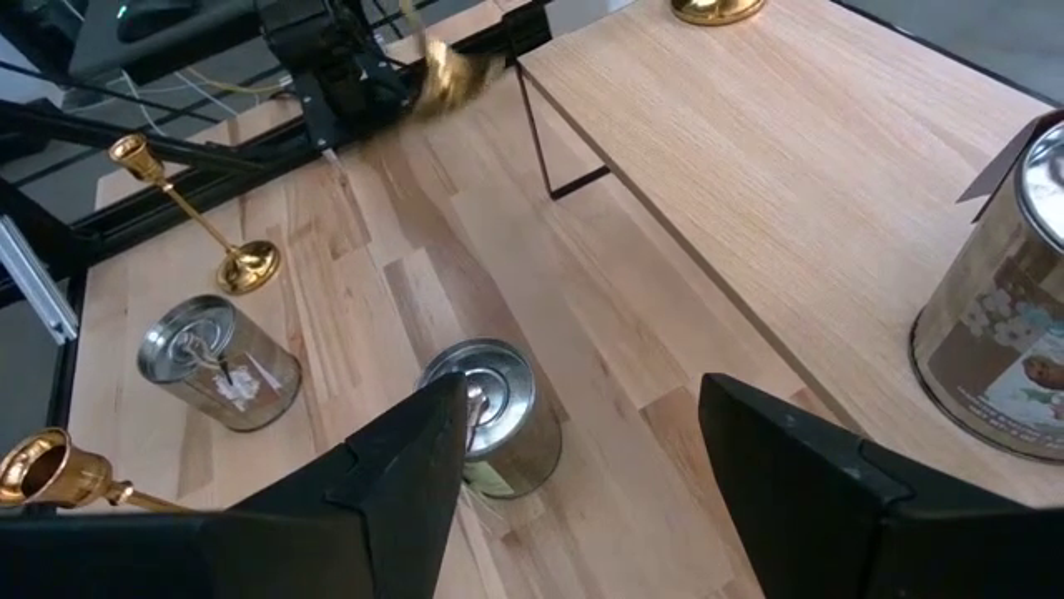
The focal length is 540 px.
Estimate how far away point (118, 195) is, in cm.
68.5
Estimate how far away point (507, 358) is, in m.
0.325
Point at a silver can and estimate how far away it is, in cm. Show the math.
Position in the image: (211, 358)
Endpoints: (161, 319), (279, 414)
Apparent span = √((279 − 161)² + (414 − 319)²) = 151 px
Physical span ≈ 11.2 cm
Distance from the camera = focal length × physical span / apparent span = 540 × 11.2 / 151 = 40.1 cm
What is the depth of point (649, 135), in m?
0.324
